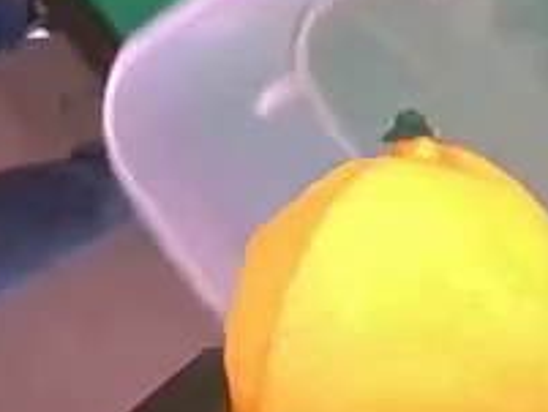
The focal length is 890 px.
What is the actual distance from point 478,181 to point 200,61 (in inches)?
4.90

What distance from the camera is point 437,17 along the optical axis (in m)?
0.241

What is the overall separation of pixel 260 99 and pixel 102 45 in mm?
67

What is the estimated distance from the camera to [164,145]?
0.205 metres

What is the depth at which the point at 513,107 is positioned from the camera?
0.243 m

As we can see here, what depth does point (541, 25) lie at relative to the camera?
232 mm

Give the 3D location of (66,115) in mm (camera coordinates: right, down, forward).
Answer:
(-302, -131, 1340)

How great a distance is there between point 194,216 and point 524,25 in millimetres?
101

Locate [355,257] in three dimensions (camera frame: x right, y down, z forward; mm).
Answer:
(8, 5, 87)

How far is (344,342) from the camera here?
0.085 m

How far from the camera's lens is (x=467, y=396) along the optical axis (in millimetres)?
83

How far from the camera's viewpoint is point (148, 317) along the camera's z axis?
4.824 ft

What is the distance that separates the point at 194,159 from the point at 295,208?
0.126m

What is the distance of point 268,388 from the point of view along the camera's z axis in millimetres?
86

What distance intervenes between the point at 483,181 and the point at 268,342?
2.9 centimetres

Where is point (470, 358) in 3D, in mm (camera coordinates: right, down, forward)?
(19, 15, 84)

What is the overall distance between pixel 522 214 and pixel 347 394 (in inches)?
1.05

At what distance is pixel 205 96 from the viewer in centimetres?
22.2
